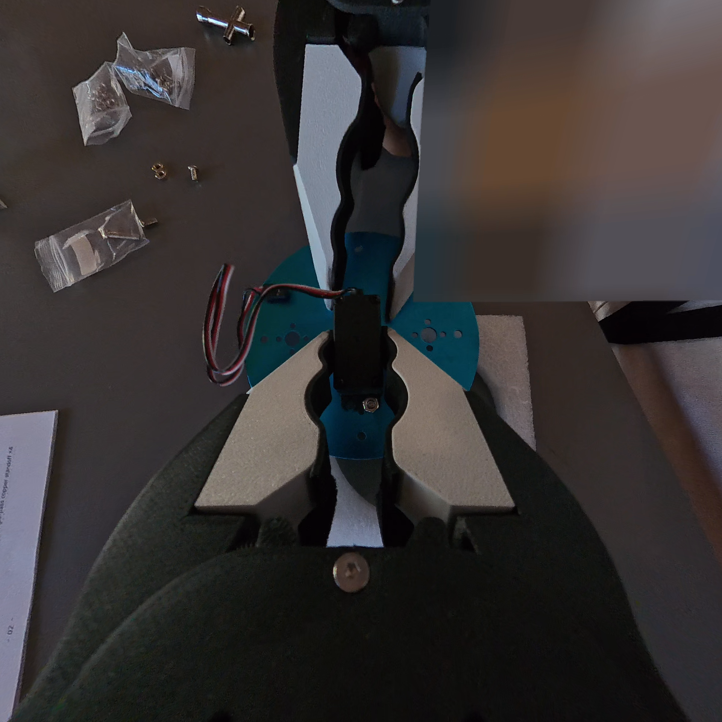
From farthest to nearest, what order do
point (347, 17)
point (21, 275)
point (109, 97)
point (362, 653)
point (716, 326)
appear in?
point (109, 97) > point (21, 275) > point (716, 326) > point (347, 17) > point (362, 653)

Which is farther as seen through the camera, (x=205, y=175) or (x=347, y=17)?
(x=205, y=175)

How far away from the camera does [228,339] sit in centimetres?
18.0

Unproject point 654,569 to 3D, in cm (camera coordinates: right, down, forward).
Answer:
(14.0, 10.0, 14.5)

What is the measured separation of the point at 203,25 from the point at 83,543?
37.0 cm

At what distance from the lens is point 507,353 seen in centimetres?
16.2

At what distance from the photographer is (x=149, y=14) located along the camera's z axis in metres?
0.243

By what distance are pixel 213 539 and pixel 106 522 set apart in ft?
0.499

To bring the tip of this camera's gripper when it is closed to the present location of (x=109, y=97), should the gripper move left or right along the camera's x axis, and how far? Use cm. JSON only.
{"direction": "left", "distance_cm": 18.0}

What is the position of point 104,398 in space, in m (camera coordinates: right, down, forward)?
(-0.147, 0.021, 0.173)

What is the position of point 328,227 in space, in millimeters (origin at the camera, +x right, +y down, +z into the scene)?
(-15, -59, 134)

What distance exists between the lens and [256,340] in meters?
0.157

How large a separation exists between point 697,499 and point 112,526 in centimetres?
31.2

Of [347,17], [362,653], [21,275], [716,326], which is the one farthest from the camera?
[21,275]

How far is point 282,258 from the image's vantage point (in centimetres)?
19.1

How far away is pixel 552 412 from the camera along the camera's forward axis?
16.4cm

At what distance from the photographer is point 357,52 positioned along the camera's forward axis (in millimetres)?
121

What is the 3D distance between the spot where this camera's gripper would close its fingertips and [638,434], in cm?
15.7

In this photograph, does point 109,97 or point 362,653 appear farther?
point 109,97

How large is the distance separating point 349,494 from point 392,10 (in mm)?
200

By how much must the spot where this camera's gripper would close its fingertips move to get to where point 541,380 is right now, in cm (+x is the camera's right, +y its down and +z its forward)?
(10.1, 2.5, 1.6)

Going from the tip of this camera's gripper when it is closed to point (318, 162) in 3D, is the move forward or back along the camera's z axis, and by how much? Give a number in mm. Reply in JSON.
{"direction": "back", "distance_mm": 25}

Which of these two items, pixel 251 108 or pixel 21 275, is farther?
pixel 251 108

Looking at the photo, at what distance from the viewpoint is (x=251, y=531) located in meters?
0.063

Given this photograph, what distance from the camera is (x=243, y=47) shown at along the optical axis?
9.19 inches

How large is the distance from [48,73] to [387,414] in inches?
14.26

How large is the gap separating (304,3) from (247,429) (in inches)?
6.11
